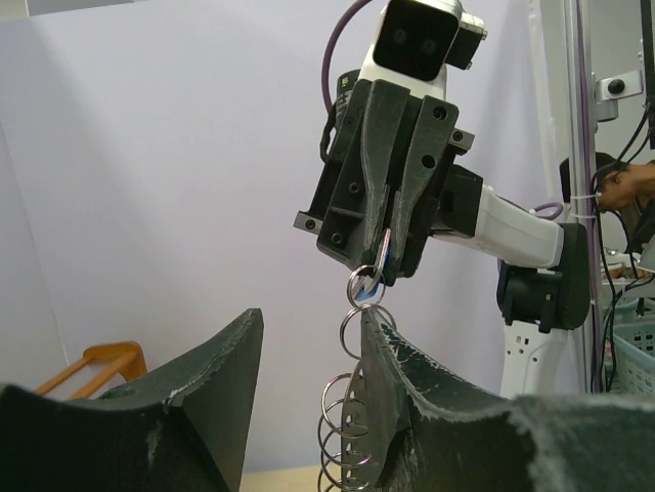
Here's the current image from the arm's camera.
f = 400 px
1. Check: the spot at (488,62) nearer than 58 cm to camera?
No.
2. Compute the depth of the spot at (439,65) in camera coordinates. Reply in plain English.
Maybe 23.7 cm.
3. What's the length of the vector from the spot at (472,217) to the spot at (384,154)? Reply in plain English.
Just about 17.8 cm.
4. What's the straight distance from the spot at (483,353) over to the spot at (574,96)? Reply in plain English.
I'd say 49.9 cm.
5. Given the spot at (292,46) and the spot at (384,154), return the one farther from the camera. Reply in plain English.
I'd go with the spot at (292,46).
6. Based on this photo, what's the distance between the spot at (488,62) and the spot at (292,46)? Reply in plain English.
Around 38.2 cm, point to point.
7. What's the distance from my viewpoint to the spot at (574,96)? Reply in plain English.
67.1 cm from the camera.
